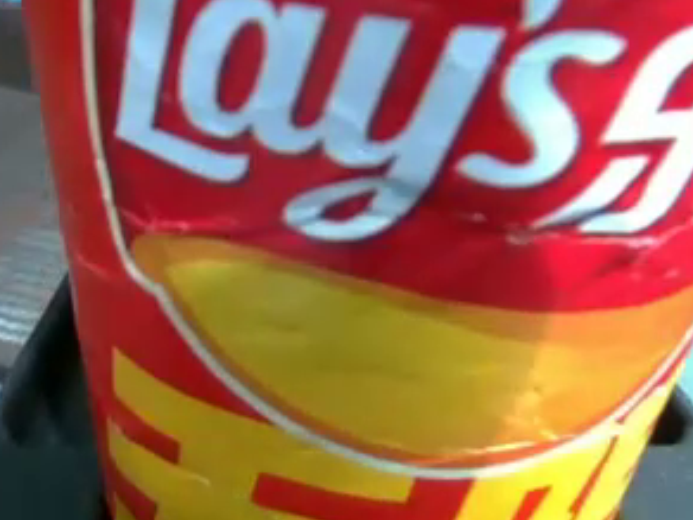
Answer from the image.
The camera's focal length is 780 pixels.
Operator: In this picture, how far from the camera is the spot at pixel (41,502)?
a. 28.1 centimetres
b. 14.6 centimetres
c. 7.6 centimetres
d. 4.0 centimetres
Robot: c
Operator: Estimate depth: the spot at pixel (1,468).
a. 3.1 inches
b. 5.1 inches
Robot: a
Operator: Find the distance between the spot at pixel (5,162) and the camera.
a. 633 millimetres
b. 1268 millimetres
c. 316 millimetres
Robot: a
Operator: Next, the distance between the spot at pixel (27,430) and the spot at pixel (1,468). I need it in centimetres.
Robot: 0.7 centimetres
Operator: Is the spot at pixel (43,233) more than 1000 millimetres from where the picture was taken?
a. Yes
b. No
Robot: b
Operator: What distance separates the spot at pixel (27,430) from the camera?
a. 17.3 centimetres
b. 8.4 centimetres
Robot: b
